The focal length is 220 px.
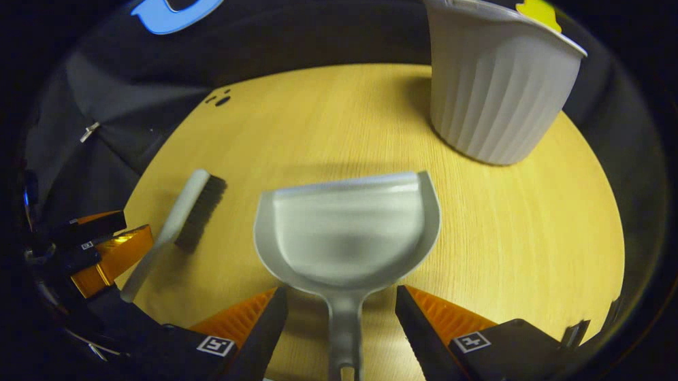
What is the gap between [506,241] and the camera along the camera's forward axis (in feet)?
0.635

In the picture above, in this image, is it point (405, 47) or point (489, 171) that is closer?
point (489, 171)

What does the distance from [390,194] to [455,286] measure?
135 mm

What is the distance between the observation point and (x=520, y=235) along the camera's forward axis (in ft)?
0.635

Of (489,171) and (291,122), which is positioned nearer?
(489,171)

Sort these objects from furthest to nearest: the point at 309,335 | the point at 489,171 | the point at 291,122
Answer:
the point at 291,122, the point at 489,171, the point at 309,335

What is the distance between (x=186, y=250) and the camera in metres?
0.247

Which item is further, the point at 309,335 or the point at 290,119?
the point at 290,119

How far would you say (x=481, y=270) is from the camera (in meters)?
0.182

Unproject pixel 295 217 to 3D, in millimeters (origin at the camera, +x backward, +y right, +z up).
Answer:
(-248, -51, -35)

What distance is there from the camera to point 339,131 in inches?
13.59

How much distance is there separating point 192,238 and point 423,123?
1.359ft

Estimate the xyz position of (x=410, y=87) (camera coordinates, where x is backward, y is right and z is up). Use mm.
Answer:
(-413, 155, 259)

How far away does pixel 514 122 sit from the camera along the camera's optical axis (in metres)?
0.176

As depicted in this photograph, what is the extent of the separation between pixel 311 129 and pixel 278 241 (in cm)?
22.4

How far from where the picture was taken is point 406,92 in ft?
1.314

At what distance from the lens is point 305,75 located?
1.730 ft

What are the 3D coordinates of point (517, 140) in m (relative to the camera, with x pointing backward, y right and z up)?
(-0.198, 0.222, 0.074)

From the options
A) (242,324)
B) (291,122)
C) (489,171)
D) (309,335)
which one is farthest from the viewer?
(291,122)

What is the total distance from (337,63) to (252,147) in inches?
15.40

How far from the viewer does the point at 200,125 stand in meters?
0.466

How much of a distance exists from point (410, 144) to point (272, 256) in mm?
253

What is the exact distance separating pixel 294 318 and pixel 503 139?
1.095ft
